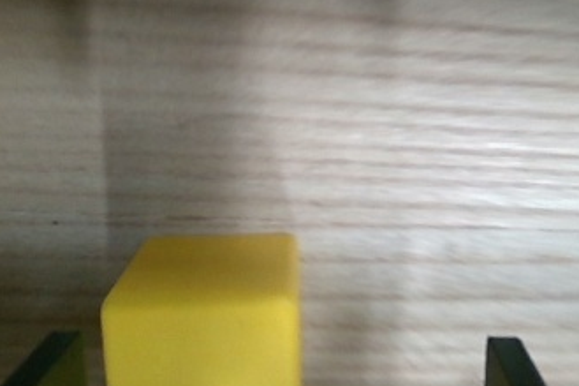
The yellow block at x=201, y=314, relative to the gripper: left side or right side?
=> Left, that's it.
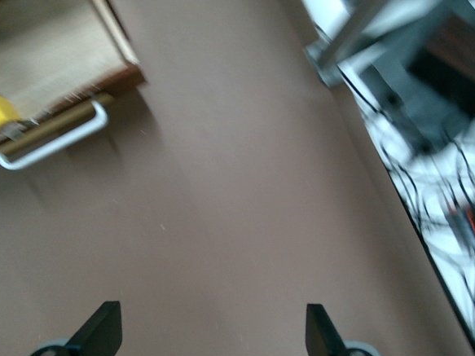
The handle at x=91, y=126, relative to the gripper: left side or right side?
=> Left, that's it.
